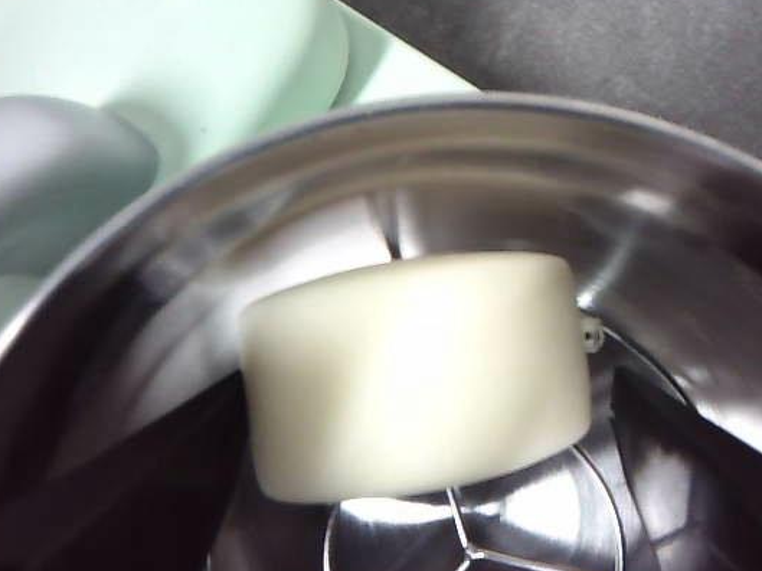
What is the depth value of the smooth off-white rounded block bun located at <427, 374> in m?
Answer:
0.097
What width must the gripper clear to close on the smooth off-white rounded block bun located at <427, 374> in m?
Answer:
0.035
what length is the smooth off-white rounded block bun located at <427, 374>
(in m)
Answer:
0.056
